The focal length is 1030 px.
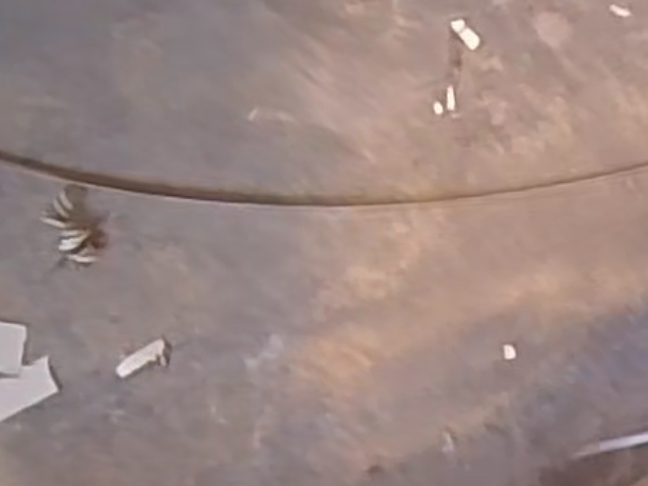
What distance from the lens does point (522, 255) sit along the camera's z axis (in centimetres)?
55.3

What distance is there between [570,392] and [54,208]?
0.284 m

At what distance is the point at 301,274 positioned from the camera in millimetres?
540

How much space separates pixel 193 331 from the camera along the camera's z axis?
536 mm

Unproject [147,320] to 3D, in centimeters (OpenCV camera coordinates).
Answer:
(-9.1, 3.9, 53.2)

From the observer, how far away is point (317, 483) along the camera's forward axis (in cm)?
53.5

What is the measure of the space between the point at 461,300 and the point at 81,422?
206 millimetres

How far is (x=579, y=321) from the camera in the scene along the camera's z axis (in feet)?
1.817

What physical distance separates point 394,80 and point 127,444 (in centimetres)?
23.5

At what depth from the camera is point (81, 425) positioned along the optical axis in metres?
0.532

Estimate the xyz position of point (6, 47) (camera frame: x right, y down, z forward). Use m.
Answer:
(-0.165, -0.102, 0.532)

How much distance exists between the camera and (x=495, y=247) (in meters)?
0.551

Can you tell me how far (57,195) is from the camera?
0.524 metres

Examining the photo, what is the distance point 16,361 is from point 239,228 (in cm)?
13.0

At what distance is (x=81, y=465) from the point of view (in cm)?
52.8

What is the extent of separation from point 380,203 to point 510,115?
87mm

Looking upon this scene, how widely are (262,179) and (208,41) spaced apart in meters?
0.080

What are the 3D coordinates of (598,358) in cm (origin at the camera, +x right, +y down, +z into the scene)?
(14.6, 6.1, 55.3)
